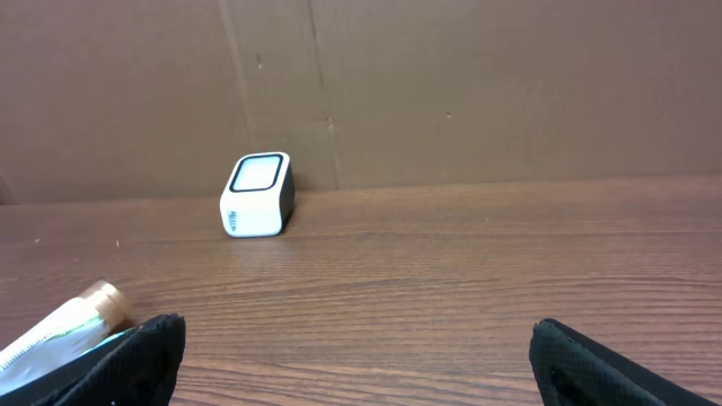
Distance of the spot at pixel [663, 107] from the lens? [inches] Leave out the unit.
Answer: 21
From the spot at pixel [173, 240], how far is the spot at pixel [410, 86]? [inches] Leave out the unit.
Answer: 17
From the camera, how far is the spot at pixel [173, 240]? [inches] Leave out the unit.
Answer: 22
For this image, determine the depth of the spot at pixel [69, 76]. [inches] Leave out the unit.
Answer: 26
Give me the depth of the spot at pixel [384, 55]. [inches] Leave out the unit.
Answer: 22
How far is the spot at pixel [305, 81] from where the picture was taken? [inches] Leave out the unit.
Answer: 23
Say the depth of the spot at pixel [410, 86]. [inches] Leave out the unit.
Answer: 22
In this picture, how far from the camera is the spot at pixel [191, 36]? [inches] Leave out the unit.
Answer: 23
